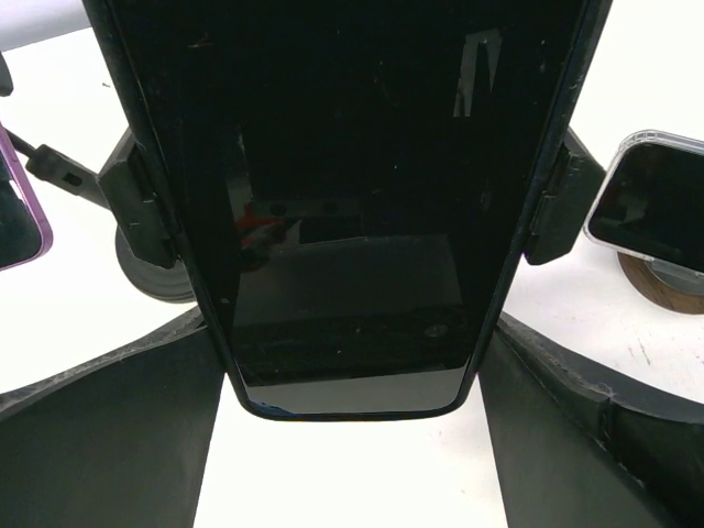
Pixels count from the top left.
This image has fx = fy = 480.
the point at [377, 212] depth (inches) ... 3.7
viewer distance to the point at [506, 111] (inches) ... 3.1
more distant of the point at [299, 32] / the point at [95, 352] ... point at [95, 352]
